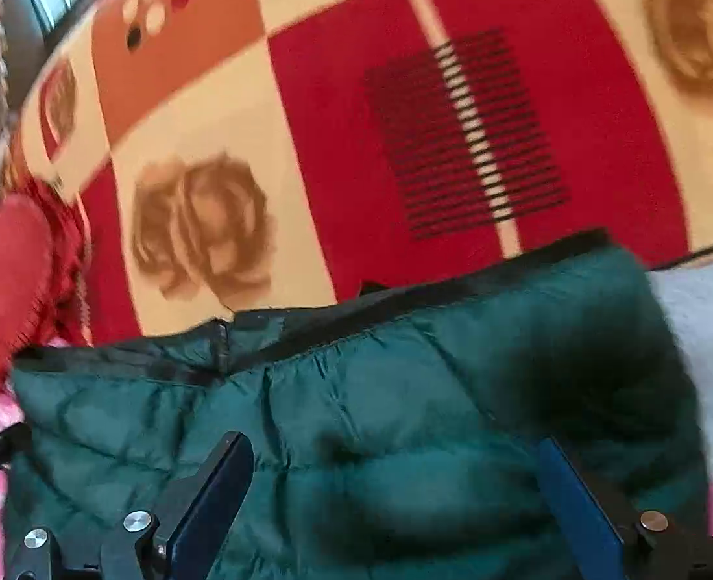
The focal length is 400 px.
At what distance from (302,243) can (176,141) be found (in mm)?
185

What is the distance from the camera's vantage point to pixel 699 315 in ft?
0.56

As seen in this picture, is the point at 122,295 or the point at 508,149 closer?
the point at 508,149

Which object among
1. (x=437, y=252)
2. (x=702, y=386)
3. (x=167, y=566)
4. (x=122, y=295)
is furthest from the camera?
(x=122, y=295)

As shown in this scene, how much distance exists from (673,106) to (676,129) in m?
0.02

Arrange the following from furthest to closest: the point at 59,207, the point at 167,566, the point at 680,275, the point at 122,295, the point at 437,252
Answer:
1. the point at 59,207
2. the point at 122,295
3. the point at 437,252
4. the point at 680,275
5. the point at 167,566

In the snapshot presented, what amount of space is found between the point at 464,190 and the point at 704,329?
186 mm

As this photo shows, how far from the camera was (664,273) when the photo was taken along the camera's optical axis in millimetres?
209

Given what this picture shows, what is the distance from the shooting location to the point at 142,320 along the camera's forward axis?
42.9 centimetres

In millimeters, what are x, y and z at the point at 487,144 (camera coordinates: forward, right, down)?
(259, 90, -104)

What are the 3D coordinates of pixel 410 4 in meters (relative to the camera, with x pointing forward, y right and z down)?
(0.253, 0.037, -0.225)

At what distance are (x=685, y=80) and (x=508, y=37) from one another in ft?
0.45

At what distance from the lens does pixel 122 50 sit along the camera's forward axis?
0.37 metres

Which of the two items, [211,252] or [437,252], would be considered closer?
[437,252]

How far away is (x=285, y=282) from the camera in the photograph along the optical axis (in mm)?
338

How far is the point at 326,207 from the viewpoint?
12.32 inches

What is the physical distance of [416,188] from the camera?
284 mm

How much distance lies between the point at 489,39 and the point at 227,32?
0.784 ft

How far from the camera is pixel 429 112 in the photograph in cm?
27.0

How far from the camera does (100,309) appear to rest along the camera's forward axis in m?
0.47

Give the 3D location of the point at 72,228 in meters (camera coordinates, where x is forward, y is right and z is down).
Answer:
(0.517, -0.454, -0.109)

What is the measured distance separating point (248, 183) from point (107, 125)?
262mm

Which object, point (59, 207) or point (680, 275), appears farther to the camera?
point (59, 207)
